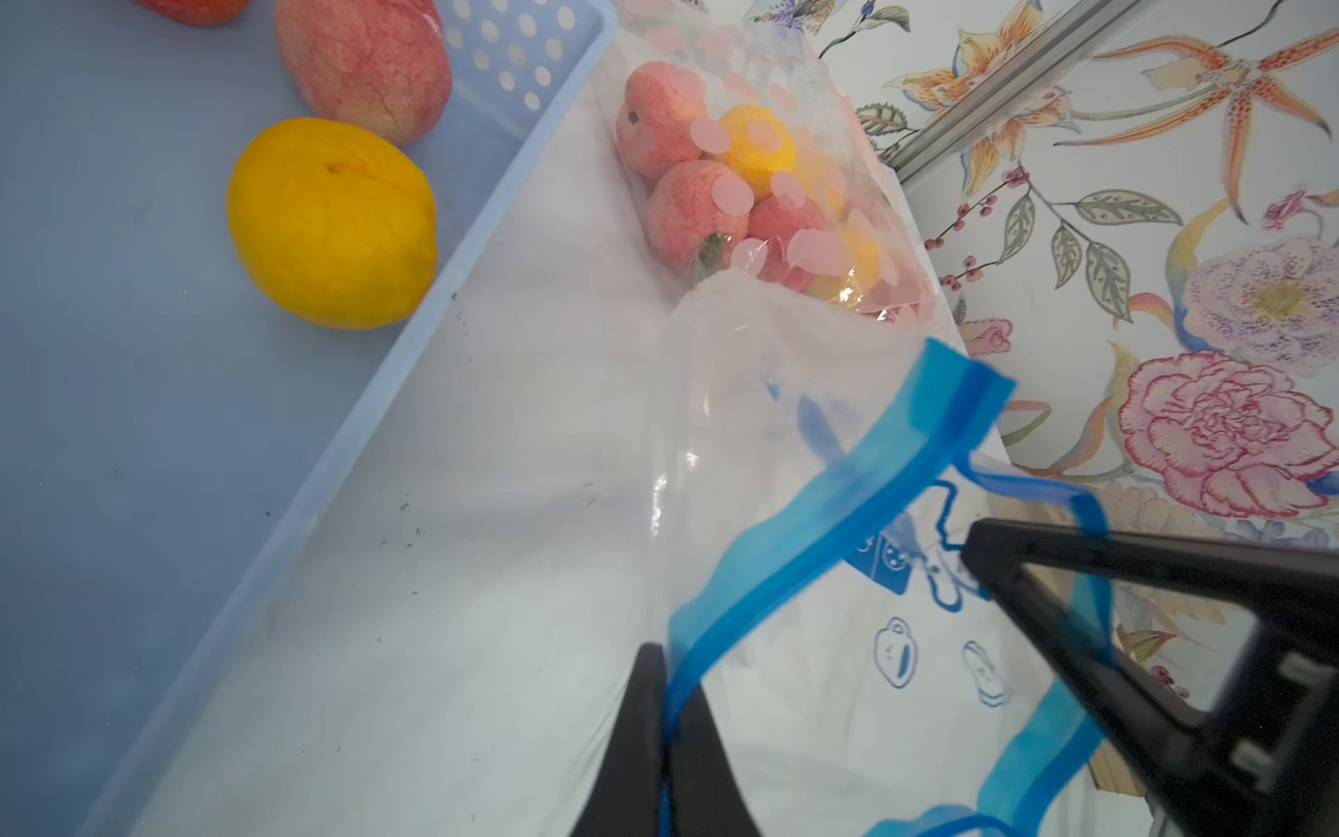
Which one is more distant from the lens: the yellow citrus near (332, 210) or the pink peach near (685, 213)?
=> The pink peach.
Would a 1 inch slot accommodate the pink peach near (685, 213) widthwise?
=> No.
